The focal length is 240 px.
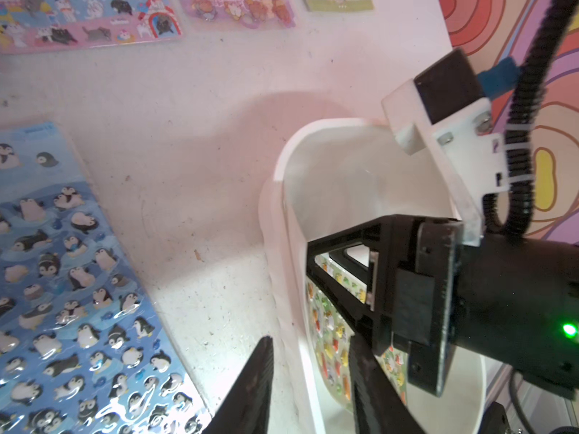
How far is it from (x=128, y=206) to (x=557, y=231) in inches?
21.75

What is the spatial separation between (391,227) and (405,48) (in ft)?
0.931

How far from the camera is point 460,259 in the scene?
10.3cm

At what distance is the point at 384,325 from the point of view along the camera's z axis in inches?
4.53

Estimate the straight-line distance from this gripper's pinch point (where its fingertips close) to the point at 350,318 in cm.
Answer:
4.7

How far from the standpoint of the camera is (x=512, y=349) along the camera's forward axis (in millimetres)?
93

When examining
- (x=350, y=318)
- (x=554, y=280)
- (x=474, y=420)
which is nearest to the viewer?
(x=554, y=280)

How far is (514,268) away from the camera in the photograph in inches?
3.72

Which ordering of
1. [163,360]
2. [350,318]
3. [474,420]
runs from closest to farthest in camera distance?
[350,318] → [163,360] → [474,420]

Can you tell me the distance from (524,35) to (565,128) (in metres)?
0.137

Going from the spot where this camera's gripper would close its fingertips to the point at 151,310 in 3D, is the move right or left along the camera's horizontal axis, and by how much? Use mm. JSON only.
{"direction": "left", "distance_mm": 92}

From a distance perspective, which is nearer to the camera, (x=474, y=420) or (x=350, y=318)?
(x=350, y=318)

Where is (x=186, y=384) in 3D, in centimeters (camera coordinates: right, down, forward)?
(-6.4, 9.9, 16.1)

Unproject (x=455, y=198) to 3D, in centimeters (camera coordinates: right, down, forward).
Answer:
(8.1, -0.8, 11.2)

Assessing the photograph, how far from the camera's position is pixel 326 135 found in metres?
0.159

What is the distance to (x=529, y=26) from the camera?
30.7 centimetres

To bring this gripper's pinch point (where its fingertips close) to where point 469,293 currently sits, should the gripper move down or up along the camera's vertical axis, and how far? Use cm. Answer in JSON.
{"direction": "up", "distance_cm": 1.8}

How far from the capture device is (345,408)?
0.200 metres

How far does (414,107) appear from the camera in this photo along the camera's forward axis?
0.423ft

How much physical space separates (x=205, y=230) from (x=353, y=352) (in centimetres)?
12.6

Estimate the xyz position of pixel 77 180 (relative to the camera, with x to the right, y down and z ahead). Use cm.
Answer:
(-12.0, -2.0, 14.8)

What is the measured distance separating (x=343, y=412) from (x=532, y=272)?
0.589 feet

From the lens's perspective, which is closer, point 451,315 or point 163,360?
point 451,315

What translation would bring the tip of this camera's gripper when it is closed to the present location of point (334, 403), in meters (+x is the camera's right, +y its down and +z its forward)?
(0.029, 0.094, 0.103)

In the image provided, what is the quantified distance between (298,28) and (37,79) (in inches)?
7.50

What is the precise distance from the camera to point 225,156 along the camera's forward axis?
7.28 inches

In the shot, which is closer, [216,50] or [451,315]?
[451,315]
